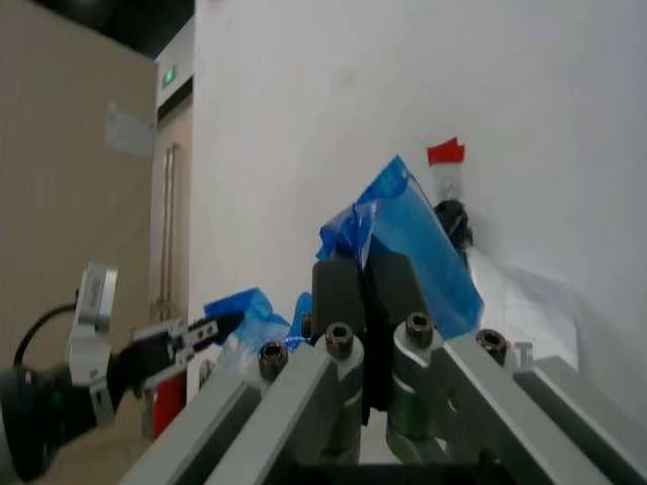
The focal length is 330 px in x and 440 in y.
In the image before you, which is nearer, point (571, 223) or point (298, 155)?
point (571, 223)

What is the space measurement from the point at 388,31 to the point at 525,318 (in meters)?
0.448

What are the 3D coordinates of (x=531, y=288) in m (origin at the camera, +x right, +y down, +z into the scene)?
(0.268, 0.038, 0.414)

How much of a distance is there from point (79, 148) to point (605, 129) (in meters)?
2.405

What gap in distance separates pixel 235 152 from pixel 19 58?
1.790m

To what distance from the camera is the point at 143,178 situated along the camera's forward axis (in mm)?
2235

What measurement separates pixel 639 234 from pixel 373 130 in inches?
15.58

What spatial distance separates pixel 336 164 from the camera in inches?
26.52

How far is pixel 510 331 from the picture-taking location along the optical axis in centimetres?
40.5

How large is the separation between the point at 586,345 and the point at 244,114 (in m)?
0.801

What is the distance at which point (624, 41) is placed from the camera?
0.404 meters

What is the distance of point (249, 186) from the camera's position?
2.778 ft

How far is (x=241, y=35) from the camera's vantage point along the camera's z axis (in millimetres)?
919

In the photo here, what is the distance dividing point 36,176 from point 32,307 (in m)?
0.541

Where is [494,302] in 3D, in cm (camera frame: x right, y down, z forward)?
(23.0, 5.4, 43.0)

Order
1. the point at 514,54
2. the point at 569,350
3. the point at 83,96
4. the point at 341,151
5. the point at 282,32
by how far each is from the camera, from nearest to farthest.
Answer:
1. the point at 569,350
2. the point at 514,54
3. the point at 341,151
4. the point at 282,32
5. the point at 83,96

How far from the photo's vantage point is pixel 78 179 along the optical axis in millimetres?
1944

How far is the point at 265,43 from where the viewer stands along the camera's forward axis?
84.5cm

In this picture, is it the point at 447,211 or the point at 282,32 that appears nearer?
the point at 447,211

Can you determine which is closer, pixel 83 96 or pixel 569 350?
pixel 569 350

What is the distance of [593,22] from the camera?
42.4 centimetres

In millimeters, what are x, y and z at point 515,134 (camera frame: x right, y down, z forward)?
(282, -123, 472)

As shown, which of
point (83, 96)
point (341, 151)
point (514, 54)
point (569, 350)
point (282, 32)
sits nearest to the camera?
point (569, 350)
